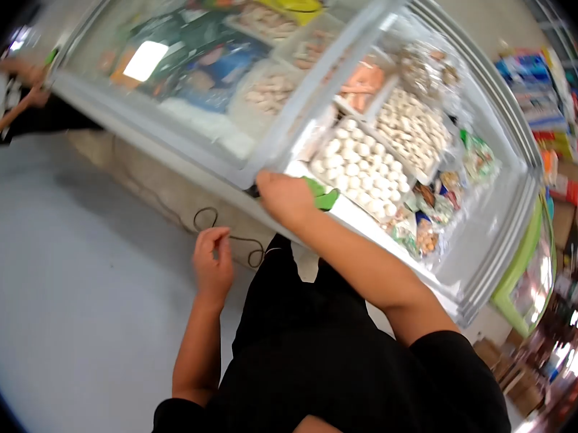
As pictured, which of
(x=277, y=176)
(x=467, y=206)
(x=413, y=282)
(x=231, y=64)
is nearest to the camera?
(x=413, y=282)

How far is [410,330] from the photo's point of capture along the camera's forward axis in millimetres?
230

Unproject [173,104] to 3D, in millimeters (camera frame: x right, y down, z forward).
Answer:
(-315, -308, 490)

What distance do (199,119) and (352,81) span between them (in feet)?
1.355

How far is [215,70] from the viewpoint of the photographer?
514 mm

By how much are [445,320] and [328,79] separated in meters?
0.464

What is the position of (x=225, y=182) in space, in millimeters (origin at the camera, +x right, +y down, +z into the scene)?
(-115, -62, 388)

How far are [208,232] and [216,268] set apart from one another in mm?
61

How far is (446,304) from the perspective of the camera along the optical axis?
1.822ft

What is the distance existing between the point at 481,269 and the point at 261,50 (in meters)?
1.045

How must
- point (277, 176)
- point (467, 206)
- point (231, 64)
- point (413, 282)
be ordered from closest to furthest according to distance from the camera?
point (413, 282) < point (277, 176) < point (231, 64) < point (467, 206)

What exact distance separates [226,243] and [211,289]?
0.083m

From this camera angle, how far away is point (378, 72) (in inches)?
20.34

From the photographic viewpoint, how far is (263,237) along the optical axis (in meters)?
1.324

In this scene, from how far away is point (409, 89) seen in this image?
1.623 ft

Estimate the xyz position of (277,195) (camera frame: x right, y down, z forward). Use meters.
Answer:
(-0.018, -0.034, 0.356)

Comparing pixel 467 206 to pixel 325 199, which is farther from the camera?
pixel 467 206

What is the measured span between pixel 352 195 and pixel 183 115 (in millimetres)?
491

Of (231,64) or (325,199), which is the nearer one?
(325,199)

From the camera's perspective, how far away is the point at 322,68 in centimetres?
36.8

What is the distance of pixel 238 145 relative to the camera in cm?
46.5

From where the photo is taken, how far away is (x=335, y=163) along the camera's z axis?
1.730ft

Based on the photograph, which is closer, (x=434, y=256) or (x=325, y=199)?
(x=325, y=199)
